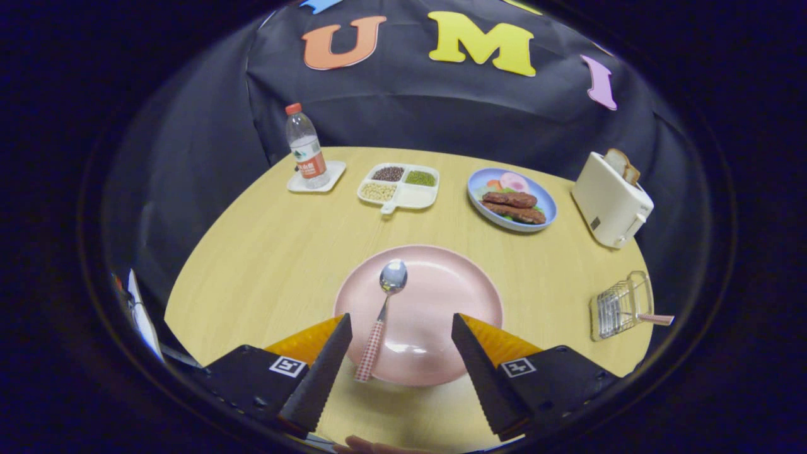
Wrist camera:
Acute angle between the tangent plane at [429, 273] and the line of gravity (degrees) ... 84
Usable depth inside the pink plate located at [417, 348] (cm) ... 2.3
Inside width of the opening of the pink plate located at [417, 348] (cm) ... 19.7
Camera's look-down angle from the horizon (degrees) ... 49
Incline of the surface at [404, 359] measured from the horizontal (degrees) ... 15
